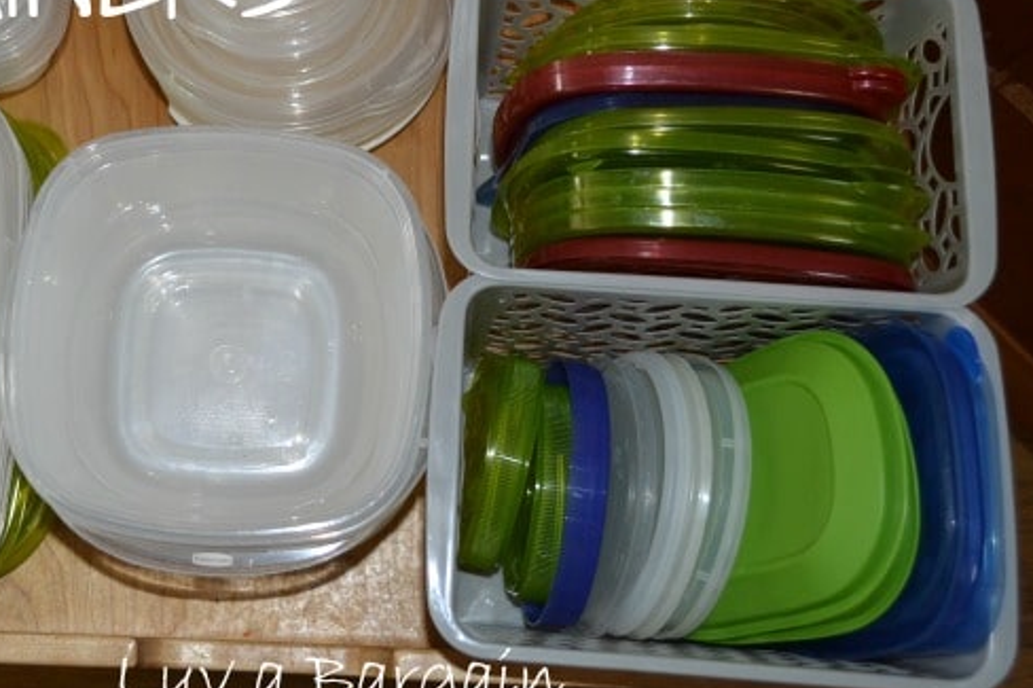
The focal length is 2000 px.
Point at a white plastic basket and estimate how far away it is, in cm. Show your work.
Location: (667, 333)
Edge pixels: (435, 392), (1019, 612)
Size in pixels = sqrt((1019 - 435)**2 + (612 - 392)**2) = 624 px
Real size ~ 25.1 cm
Depth = focal length * real size / size in pixels = 2000 * 25.1 / 624 = 80.4 cm
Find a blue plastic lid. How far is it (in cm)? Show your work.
Location: (945, 500)
Edge pixels: (932, 653), (957, 327)
Size in pixels = sqrt((957 - 932)**2 + (653 - 327)**2) = 327 px
Real size ~ 12.6 cm
Depth = focal length * real size / size in pixels = 2000 * 12.6 / 327 = 77.1 cm
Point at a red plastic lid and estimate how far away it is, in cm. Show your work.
Location: (697, 77)
Edge pixels: (502, 98), (904, 77)
Size in pixels = sqrt((904 - 502)**2 + (98 - 77)**2) = 403 px
Real size ~ 15.9 cm
Depth = focal length * real size / size in pixels = 2000 * 15.9 / 403 = 78.9 cm
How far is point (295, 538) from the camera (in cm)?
81.8
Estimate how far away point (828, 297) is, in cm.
77.9
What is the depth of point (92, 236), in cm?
90.8
